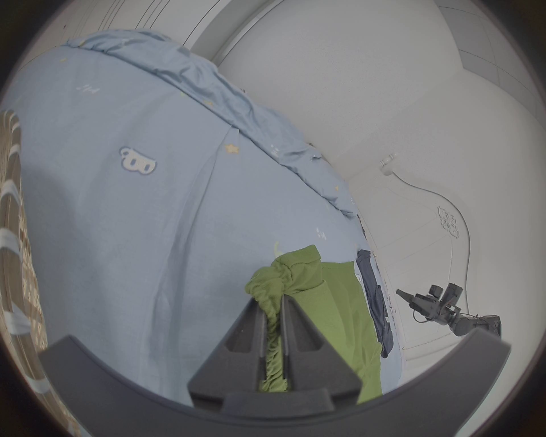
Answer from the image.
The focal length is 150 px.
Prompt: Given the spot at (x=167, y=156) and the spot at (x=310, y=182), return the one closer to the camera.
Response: the spot at (x=167, y=156)

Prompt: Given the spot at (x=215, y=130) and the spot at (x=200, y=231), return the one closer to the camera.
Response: the spot at (x=200, y=231)

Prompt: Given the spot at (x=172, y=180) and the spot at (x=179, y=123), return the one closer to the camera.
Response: the spot at (x=172, y=180)

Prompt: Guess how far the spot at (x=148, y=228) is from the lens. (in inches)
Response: approx. 4.4 inches

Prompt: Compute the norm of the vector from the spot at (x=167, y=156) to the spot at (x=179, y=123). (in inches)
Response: approx. 4.0 inches

